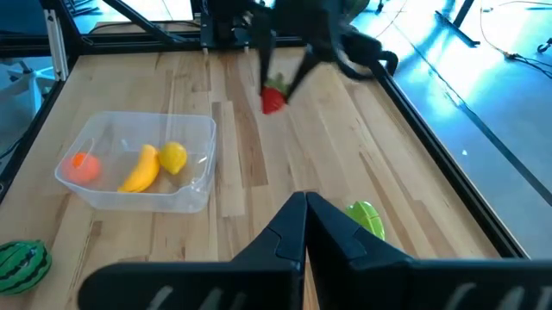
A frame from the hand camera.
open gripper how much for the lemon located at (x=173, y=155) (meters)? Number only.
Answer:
0.043
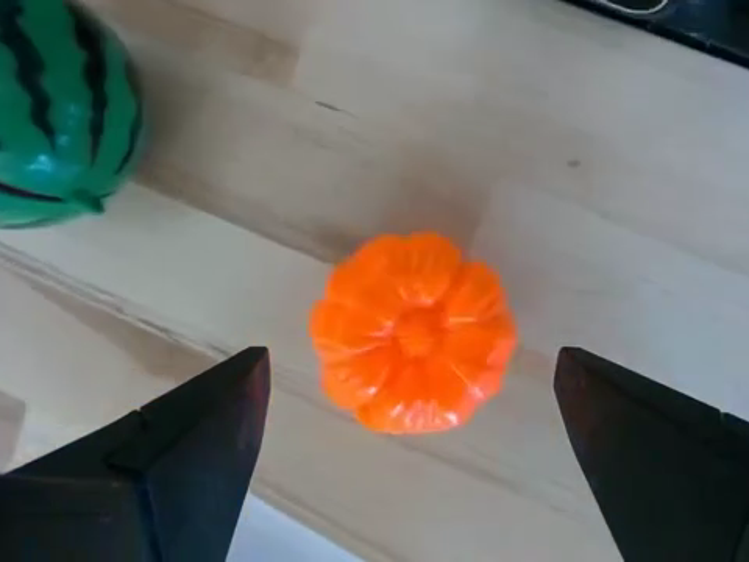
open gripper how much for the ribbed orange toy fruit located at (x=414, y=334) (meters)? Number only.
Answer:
0.051
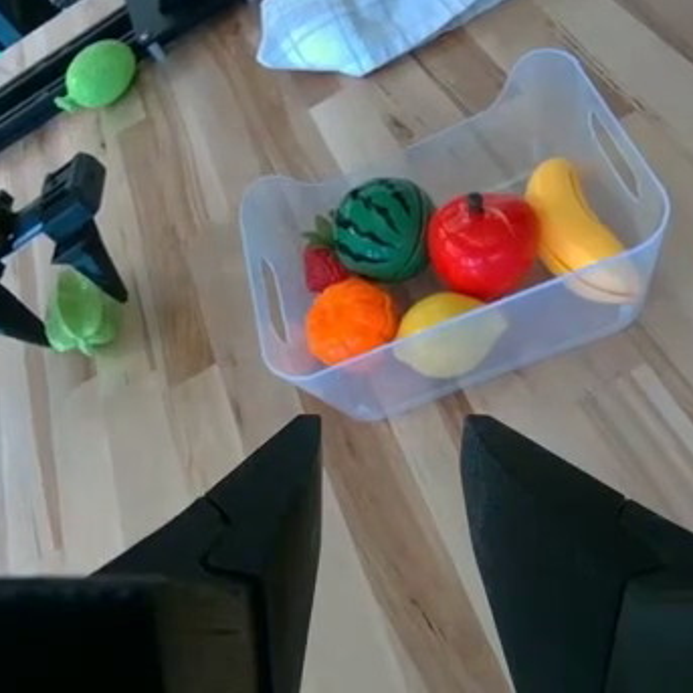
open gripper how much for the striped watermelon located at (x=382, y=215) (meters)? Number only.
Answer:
0.049
